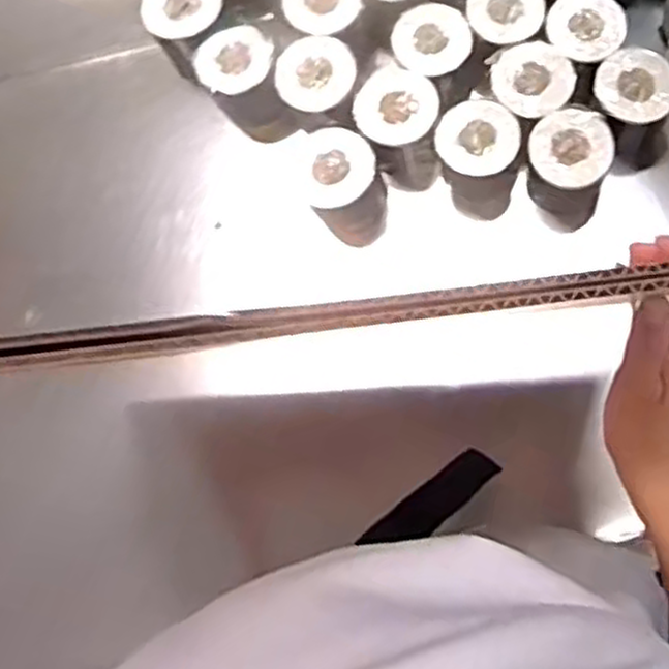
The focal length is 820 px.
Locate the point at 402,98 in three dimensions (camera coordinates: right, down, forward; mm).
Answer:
(76, -269, 907)

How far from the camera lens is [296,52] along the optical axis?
0.931 m

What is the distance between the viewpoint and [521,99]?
875mm

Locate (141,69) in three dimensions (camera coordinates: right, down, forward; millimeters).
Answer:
(-254, -352, 1092)

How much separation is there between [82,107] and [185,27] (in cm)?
21.3

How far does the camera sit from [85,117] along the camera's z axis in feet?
3.650

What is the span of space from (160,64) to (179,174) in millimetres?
154

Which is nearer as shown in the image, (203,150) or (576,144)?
(576,144)

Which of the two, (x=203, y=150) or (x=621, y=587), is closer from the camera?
(x=621, y=587)

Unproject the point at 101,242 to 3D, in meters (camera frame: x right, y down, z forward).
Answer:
(-0.286, -0.124, 1.094)

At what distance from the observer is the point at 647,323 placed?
41.7 centimetres

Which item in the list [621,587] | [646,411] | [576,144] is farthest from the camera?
[576,144]

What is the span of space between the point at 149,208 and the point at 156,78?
0.568 feet

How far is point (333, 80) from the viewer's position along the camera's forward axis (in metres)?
0.925

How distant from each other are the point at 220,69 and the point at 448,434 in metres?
0.569

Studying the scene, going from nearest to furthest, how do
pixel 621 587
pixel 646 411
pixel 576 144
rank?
pixel 646 411, pixel 621 587, pixel 576 144

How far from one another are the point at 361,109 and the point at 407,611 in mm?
655

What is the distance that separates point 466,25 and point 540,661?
2.422ft

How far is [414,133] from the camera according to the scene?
2.979 ft

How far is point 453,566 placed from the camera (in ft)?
1.349

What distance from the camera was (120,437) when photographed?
100.3 centimetres

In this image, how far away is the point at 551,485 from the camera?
3.573 ft

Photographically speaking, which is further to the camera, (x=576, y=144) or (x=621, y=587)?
(x=576, y=144)
